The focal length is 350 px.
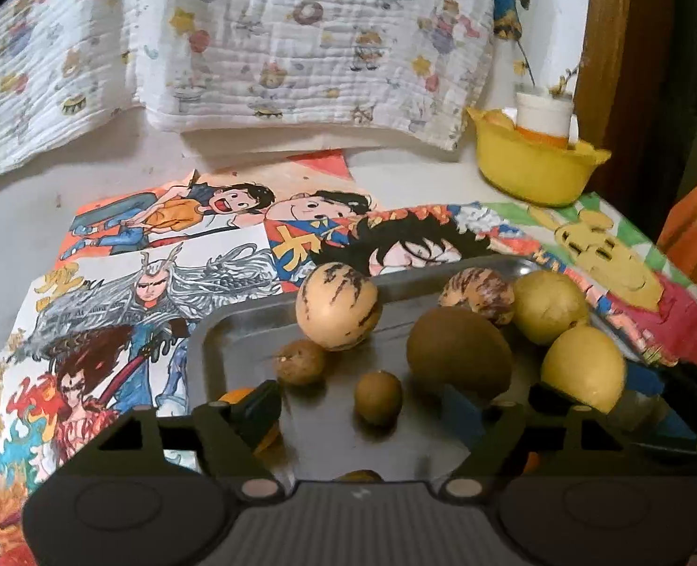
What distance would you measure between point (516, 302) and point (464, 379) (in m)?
0.09

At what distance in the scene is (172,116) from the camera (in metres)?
0.30

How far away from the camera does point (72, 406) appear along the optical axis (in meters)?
0.16

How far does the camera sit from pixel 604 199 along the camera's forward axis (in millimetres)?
502

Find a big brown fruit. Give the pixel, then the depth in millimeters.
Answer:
(457, 349), 171 millimeters

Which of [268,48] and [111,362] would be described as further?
[268,48]

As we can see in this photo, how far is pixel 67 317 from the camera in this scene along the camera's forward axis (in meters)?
0.21

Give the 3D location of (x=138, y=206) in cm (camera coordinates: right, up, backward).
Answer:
(-26.2, 9.8, -36.9)

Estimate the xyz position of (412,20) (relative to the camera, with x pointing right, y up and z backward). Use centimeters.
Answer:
(7.7, 33.8, -34.7)

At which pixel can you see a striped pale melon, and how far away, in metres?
(338, 311), 0.196 metres

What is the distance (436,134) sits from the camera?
0.47 metres

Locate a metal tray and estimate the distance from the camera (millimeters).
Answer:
[246,324], 229 millimeters

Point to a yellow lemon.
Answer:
(549,305)

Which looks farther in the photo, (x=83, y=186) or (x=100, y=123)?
(x=83, y=186)

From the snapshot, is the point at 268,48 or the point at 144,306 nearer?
the point at 144,306

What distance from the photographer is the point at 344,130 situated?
1.430ft

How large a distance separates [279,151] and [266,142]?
1.11 inches

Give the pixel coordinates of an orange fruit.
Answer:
(233, 397)

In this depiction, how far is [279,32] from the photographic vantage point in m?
0.32

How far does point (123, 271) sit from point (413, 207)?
310mm

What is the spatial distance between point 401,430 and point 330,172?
0.36 m

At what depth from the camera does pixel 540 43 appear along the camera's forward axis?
1.404ft
